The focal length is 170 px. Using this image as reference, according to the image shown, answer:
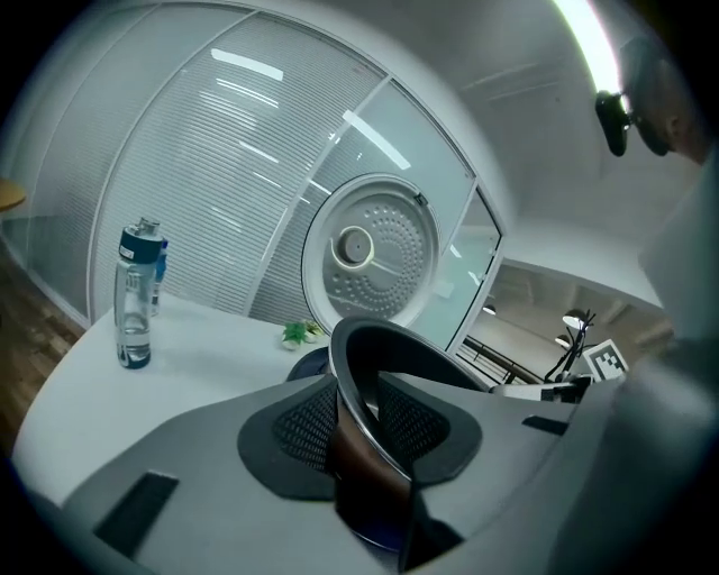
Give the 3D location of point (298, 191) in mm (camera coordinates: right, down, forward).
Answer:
(-293, -483, 746)

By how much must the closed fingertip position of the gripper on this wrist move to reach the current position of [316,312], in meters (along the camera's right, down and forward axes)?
(-0.059, -0.024, 0.095)

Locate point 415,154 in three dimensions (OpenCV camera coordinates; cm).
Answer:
(38.4, -90.6, 93.3)

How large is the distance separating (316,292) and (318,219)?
0.085 m

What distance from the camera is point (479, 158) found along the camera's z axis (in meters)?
1.161

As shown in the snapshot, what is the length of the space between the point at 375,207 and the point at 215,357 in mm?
459

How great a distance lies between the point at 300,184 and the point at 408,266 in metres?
0.755

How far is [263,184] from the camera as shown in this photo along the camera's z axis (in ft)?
2.200

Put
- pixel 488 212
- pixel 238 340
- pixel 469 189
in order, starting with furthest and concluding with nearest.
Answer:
pixel 488 212 > pixel 469 189 > pixel 238 340

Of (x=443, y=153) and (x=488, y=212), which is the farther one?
(x=488, y=212)

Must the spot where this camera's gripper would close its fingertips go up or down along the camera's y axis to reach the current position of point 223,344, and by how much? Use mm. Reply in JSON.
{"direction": "down", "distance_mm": 91}

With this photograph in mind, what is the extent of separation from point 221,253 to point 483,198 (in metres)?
2.154

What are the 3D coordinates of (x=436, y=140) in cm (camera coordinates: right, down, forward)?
(58.8, -111.2, 96.4)

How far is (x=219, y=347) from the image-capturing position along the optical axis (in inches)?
13.73

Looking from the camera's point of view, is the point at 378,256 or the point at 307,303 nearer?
the point at 307,303

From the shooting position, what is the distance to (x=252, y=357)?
0.388 m

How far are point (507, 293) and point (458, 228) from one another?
179.83 inches

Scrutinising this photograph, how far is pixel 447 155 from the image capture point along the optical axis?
103.6 cm

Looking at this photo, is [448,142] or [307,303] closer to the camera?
[307,303]

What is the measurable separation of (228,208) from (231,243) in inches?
6.55

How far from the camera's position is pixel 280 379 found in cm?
37.4

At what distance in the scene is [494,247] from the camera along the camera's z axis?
171.0 cm

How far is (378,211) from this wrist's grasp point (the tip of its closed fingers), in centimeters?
20.1

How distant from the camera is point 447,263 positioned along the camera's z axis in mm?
1461

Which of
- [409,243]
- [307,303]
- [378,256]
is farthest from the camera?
[409,243]

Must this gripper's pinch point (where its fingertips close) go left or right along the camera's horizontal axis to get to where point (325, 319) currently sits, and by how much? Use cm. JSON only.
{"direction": "left", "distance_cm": 5.0}

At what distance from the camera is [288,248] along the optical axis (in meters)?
0.818
